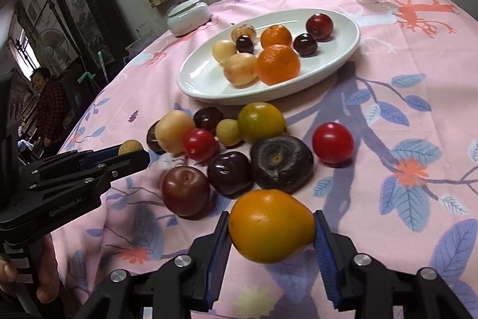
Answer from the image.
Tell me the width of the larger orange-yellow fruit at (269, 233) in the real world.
0.040 metres.
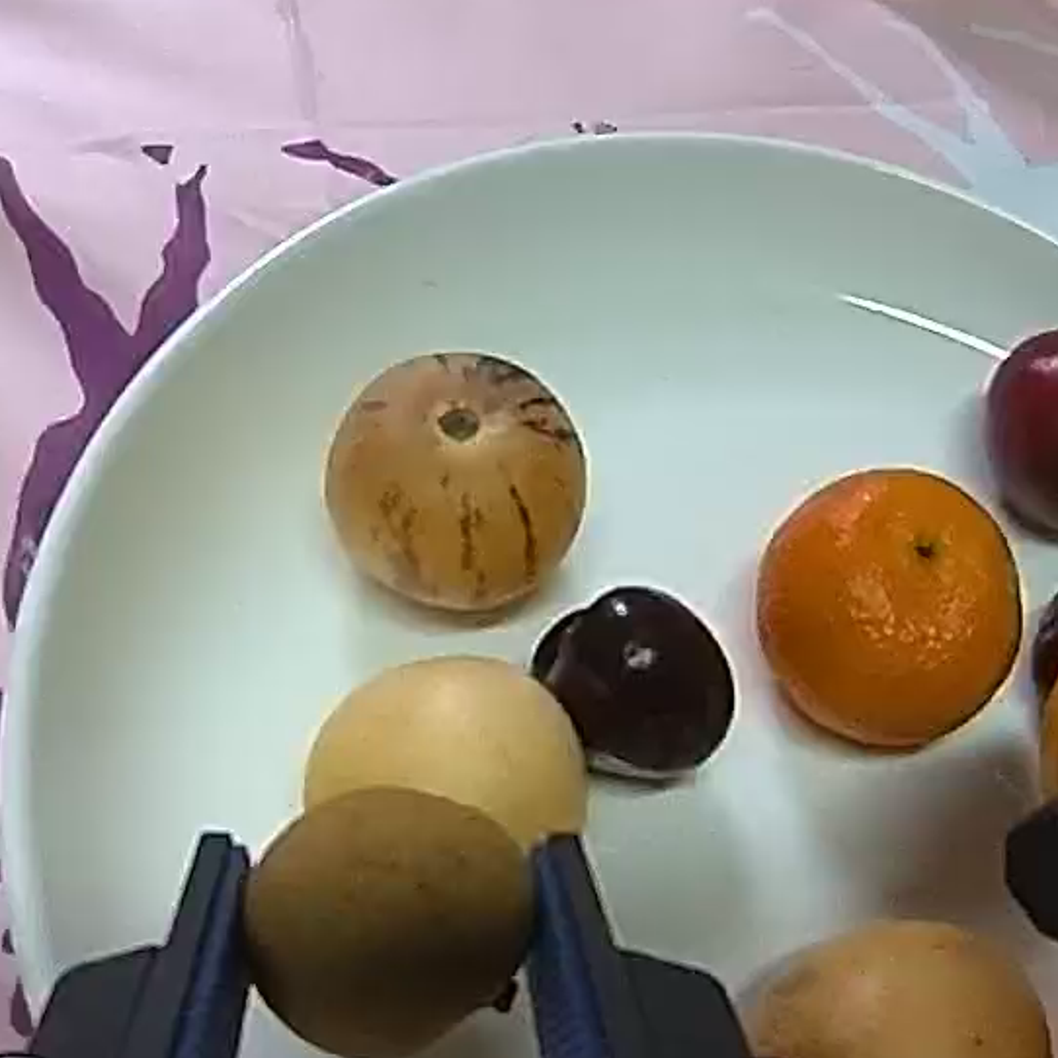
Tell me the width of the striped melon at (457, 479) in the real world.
0.041 metres.
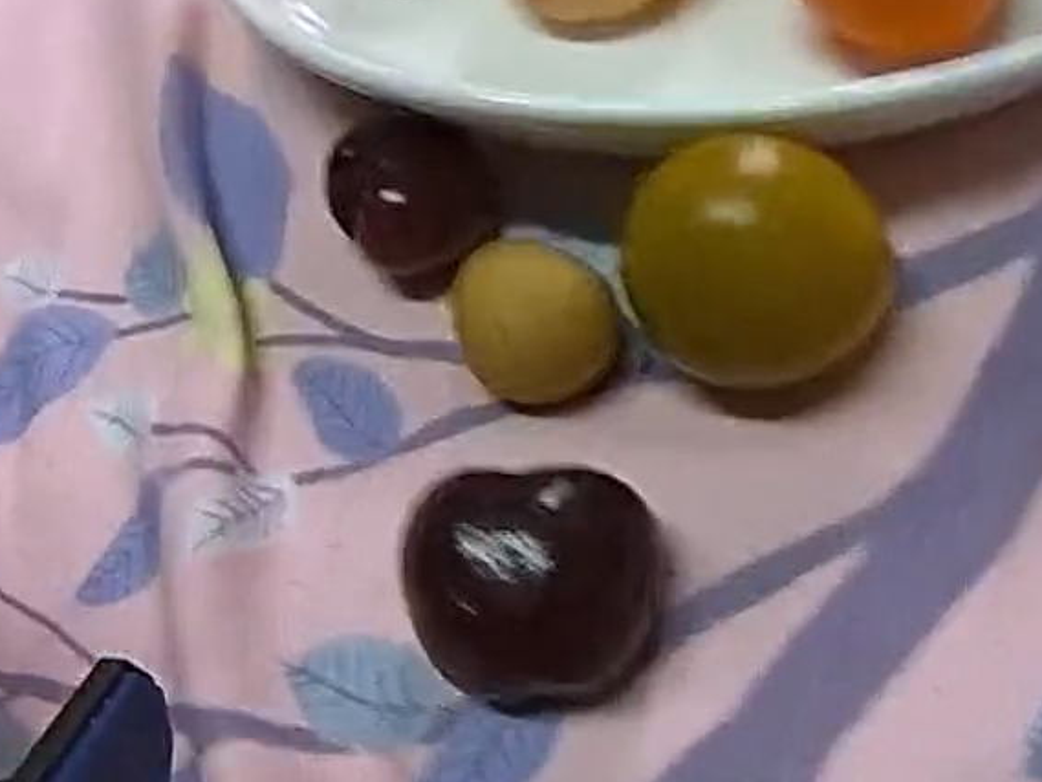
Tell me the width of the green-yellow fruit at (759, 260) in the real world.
0.040 metres.
